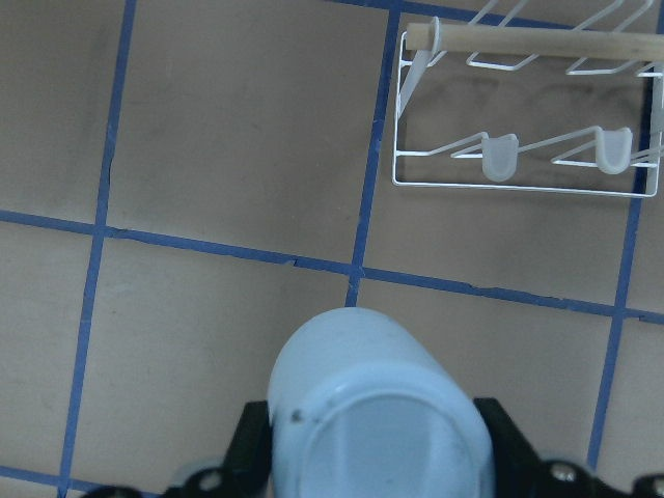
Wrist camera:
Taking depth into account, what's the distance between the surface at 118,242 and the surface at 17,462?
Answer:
Roughly 233 millimetres.
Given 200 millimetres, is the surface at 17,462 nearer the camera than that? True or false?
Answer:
False.
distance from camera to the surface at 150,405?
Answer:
Roughly 449 millimetres.
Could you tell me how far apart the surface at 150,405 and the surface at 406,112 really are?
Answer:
Roughly 356 millimetres.
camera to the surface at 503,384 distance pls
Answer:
Roughly 439 millimetres.
